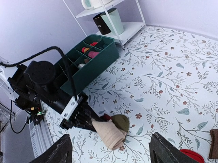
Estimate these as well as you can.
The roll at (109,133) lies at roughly 0.243m from the camera.
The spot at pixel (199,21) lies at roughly 0.341m from the camera.
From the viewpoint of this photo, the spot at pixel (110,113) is 0.341m away.
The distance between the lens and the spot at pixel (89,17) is 0.711m.
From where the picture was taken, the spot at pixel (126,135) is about 0.275m away.
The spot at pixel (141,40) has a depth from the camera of 0.511m.
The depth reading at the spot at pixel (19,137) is 0.447m.
